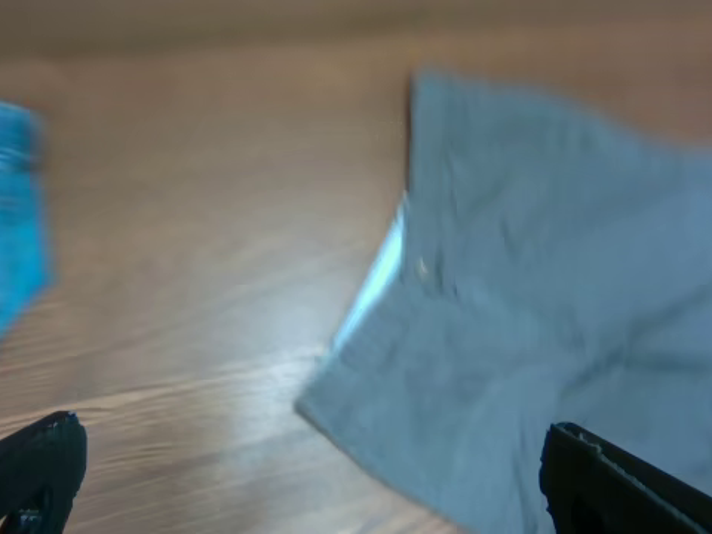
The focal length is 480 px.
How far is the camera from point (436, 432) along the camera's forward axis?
1.556 feet

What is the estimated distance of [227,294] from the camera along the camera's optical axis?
46.4 centimetres

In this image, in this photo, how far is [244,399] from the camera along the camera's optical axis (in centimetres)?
43.8

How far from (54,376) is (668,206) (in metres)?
0.716

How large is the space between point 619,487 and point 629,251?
23.47 inches

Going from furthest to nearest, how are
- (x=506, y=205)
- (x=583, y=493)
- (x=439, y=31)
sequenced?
(x=439, y=31), (x=506, y=205), (x=583, y=493)

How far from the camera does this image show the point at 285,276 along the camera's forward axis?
0.485 meters

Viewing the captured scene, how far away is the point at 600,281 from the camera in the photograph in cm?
57.5

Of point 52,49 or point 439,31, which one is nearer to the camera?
point 52,49

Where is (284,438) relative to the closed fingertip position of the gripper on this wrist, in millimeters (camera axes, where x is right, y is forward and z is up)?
(-58, 342, -123)

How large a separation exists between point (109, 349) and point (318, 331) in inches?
7.70

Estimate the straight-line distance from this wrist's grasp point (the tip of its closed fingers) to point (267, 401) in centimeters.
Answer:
36.8

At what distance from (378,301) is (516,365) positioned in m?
0.160

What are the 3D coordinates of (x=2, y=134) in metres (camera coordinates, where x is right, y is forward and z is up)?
(-0.314, 0.400, 0.118)

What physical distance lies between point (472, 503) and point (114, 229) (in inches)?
17.08

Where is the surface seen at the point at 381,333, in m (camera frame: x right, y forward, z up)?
(0.025, 0.492, -0.067)

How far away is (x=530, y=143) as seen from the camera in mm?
614

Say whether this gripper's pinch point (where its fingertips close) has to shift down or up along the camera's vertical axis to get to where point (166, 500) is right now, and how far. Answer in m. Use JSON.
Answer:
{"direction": "down", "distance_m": 0.166}

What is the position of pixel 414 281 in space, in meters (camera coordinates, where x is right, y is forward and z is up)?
(0.061, 0.518, -0.015)

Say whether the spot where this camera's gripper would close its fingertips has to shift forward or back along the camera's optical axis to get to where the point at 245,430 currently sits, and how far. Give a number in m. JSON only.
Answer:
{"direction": "forward", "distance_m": 0.336}

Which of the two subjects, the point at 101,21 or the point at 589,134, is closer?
the point at 101,21

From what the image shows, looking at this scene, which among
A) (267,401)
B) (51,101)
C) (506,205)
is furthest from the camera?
(506,205)

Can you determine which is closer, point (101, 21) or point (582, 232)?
point (101, 21)

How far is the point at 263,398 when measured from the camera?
443 mm

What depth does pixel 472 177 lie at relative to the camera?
0.577 metres

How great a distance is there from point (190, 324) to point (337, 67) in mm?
351

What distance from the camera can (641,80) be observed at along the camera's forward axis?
0.695 metres
